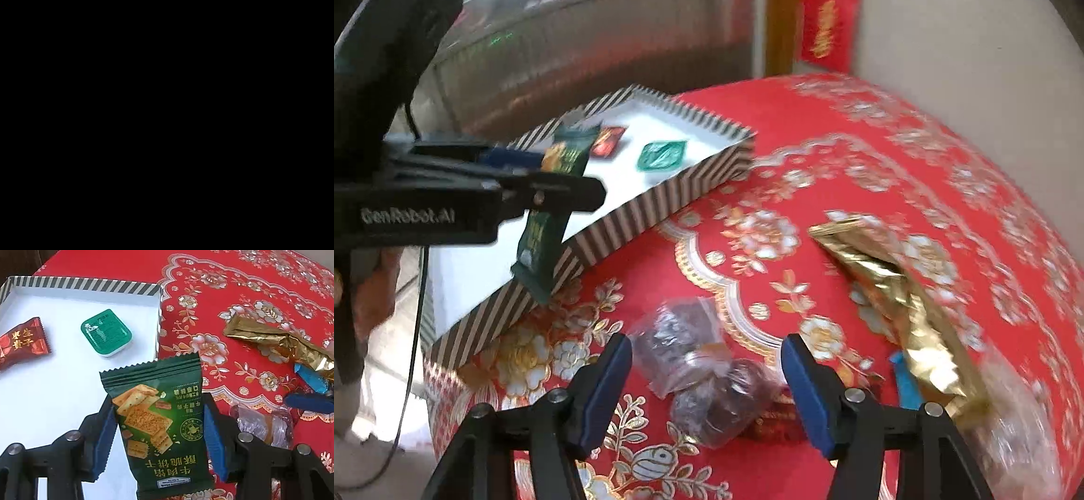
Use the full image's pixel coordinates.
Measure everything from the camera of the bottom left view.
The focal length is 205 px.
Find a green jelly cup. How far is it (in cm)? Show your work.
Location: (106, 333)
Endpoints: (90, 344), (123, 321)
Size in pixels = √((123 − 90)² + (344 − 321)²) = 40 px
Physical size ≈ 4.3 cm
Distance = focal length × physical size / size in pixels = 205 × 4.3 / 40 = 22.0 cm
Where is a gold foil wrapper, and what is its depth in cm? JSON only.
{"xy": [283, 343], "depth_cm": 22.2}
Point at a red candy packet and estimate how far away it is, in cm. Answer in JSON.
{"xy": [17, 349], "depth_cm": 18.3}
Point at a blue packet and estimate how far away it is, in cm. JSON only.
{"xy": [310, 378], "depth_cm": 22.2}
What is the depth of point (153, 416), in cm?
10.3
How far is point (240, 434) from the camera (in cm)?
7.7
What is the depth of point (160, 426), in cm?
10.3
